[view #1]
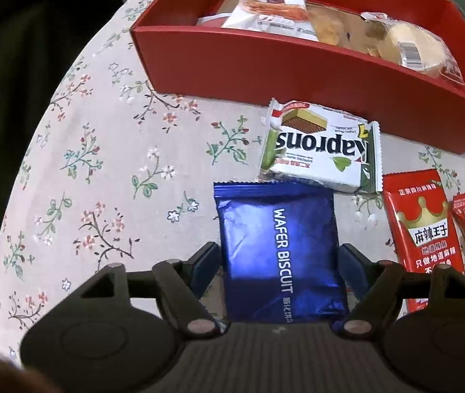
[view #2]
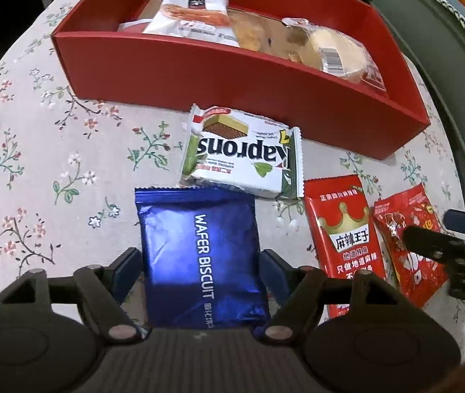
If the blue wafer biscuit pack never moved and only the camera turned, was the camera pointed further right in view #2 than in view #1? yes
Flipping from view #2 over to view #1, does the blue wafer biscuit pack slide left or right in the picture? right
